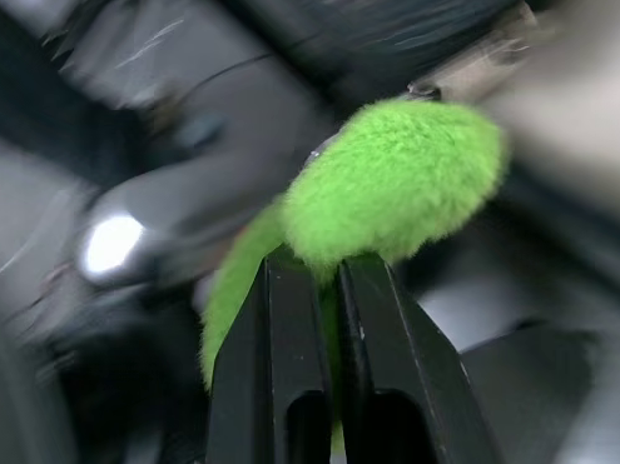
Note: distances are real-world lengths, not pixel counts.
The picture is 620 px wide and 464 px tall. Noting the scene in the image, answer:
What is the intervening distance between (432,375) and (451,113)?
0.048 m

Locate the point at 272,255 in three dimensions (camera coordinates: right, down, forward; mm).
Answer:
(-6, 4, 84)

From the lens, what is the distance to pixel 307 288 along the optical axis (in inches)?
3.02

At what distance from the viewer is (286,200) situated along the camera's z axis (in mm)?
97

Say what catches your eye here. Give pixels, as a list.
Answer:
- fuzzy green ring (381, 191)

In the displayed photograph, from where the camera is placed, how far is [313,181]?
0.294ft

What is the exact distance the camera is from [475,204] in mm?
90

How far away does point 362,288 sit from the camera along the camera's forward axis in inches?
3.01

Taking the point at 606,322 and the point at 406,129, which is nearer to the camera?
the point at 406,129

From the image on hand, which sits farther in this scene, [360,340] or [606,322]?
[606,322]

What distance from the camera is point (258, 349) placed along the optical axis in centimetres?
6.9

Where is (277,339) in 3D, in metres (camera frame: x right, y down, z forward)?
(-0.005, 0.015, 0.068)

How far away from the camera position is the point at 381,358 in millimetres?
67

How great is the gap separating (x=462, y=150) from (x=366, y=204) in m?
0.019

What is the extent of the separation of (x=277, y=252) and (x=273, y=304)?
0.014 meters

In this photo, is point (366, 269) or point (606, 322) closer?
point (366, 269)

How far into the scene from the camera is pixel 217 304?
0.346ft

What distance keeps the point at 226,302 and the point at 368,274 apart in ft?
0.119
